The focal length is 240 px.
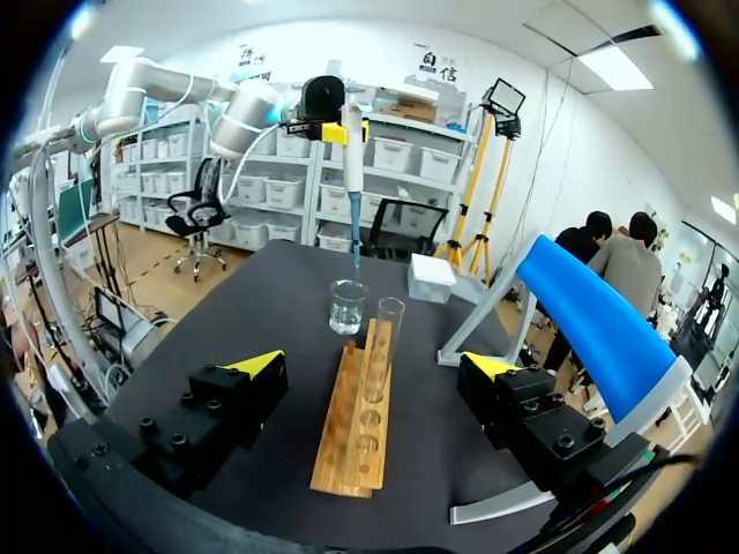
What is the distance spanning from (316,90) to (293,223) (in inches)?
76.07

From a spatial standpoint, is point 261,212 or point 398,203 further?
point 261,212

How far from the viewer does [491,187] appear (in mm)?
2089

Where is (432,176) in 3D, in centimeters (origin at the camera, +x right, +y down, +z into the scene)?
(43.6, -71.4, 170.5)

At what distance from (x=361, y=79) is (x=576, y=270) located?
95.75 inches

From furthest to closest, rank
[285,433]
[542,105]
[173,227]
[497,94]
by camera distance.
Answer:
[542,105], [173,227], [497,94], [285,433]

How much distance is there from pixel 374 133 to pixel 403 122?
51.5 cm

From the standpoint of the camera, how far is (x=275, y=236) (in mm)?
2033

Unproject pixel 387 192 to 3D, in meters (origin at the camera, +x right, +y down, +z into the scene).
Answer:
(0.107, -0.653, 1.953)

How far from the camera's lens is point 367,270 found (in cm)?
68.3

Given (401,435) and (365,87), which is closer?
(401,435)

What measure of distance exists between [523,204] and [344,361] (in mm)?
2530

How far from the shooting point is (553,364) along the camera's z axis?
108.3cm

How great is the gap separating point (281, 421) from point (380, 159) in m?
1.759

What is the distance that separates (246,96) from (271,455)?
0.584m

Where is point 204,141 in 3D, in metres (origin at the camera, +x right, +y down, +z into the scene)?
(-1.609, -1.228, 1.654)

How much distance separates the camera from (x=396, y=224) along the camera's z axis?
144.3 cm

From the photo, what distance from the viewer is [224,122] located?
354mm

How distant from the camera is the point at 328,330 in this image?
0.439 m

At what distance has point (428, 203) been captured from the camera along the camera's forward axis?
180.6 cm

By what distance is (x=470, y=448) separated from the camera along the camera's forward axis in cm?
25.3

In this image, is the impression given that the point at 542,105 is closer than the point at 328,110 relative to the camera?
No

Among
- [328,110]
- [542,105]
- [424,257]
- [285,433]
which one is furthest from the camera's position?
[542,105]
